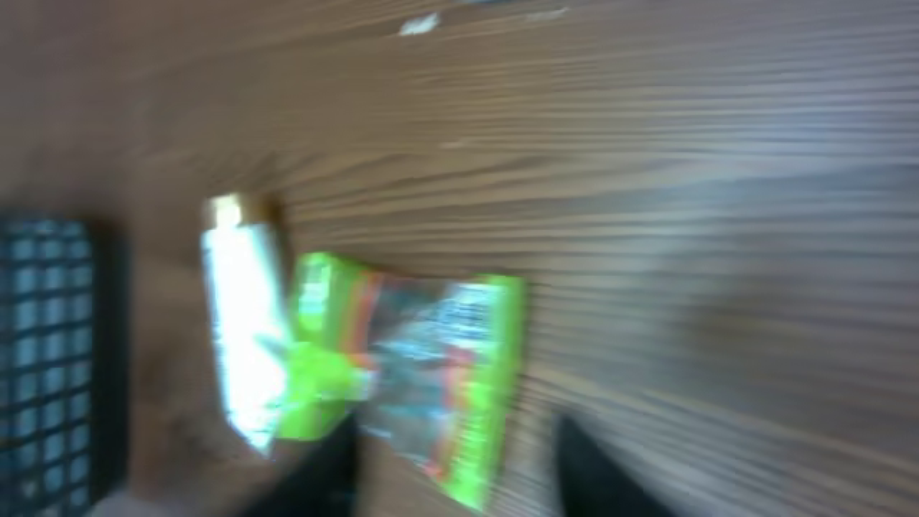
the green snack bag @ [407, 346] horizontal offset from tool tip: 3.1 cm left
the green snack bag @ [407, 346] depth estimate: 29.0 cm
